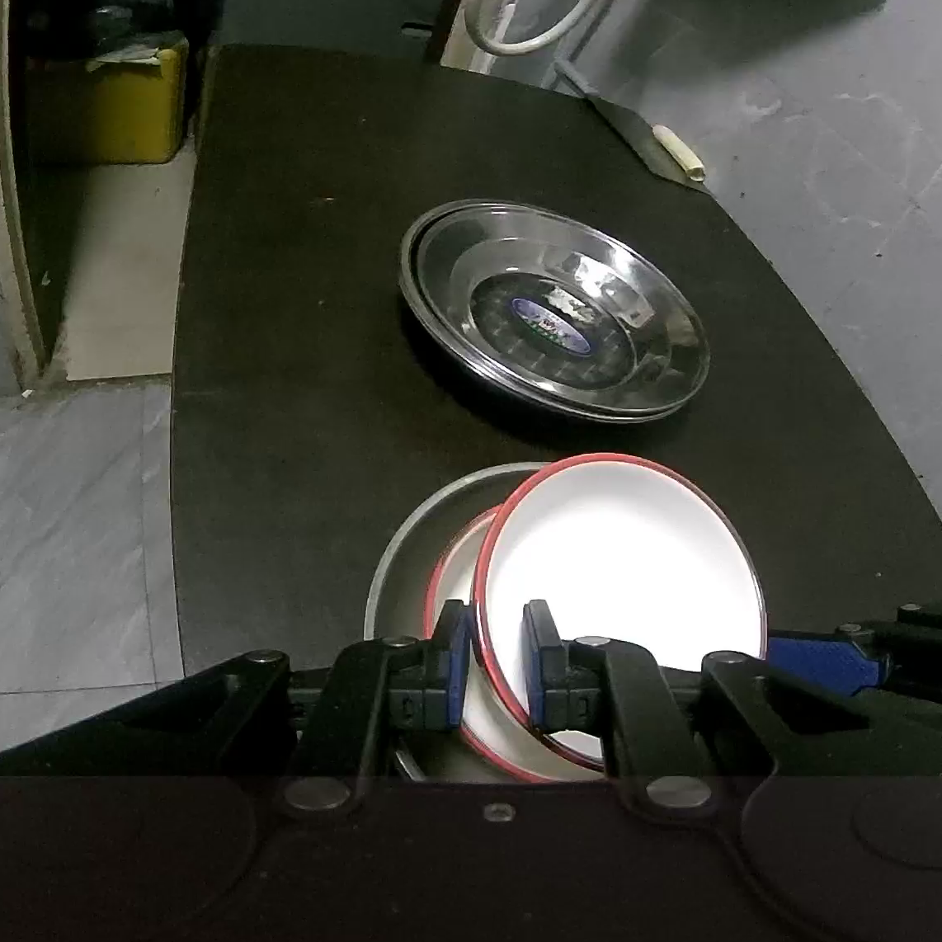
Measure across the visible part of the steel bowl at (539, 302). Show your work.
Actual size ~ 16.1 cm
Edge pixels: (403, 240), (702, 382)
Apparent size = sqrt((702 - 403)**2 + (382 - 240)**2) = 331 px
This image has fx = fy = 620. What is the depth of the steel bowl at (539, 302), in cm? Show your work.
Depth = focal length * actual size / apparent size = 620 * 16.1 / 331 = 30.2 cm
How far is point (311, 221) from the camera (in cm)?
31.5
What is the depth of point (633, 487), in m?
0.172
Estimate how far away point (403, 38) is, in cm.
98.7
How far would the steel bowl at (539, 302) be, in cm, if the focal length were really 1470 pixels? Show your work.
Depth = focal length * actual size / apparent size = 1470 * 16.1 / 331 = 71.5 cm
